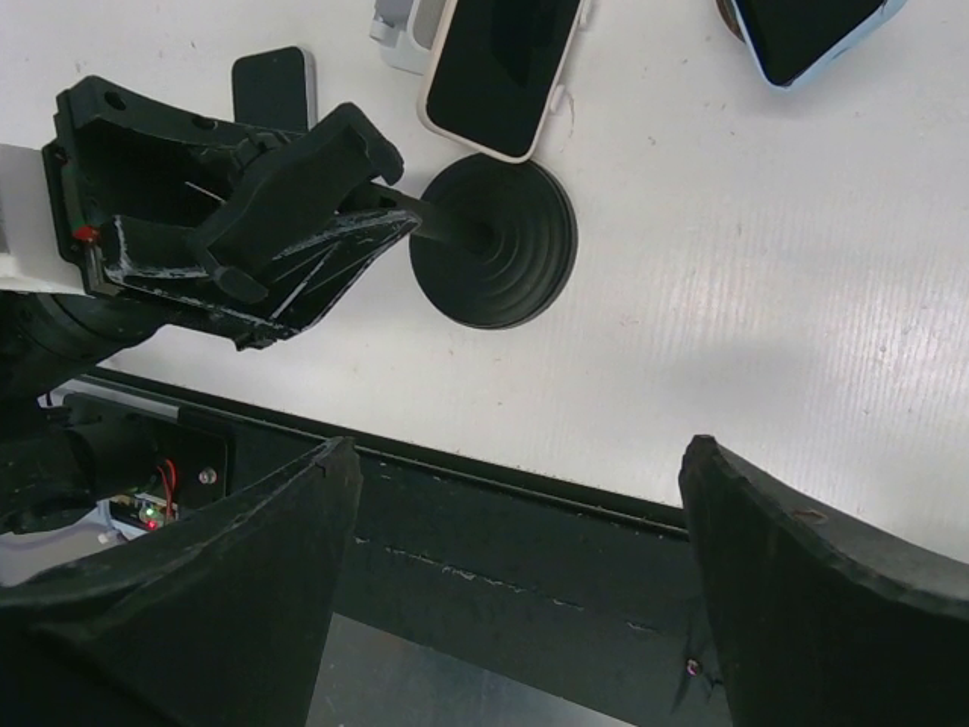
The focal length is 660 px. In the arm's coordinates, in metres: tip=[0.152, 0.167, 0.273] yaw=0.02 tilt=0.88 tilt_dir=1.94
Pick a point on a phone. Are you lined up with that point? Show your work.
Phone: pixel (501, 41)
Where the gripper would land, going straight down: (692, 372)
Gap right in the image ≈ -0.098 m
Gap up in the image ≈ 0.186 m
Image right, in the arm's axes = (cos(yaw), sin(yaw)) = (cos(0.02), sin(0.02)) = (1.000, 0.020)
Image up, in the arm's axes = (-sin(yaw), cos(yaw)) = (-0.020, 1.000)
Move = gap right × image right + gap up × image up = -0.098 × (1.000, 0.020) + 0.186 × (-0.020, 1.000) = (-0.102, 0.184) m
Goal = tip + move = (0.152, 0.167) + (-0.102, 0.184) = (0.050, 0.351) m
Distance to move = √((-0.102)² + 0.184²) = 0.210 m
Lined up (within 0.02 m)? 0.210 ≥ 0.02, so no
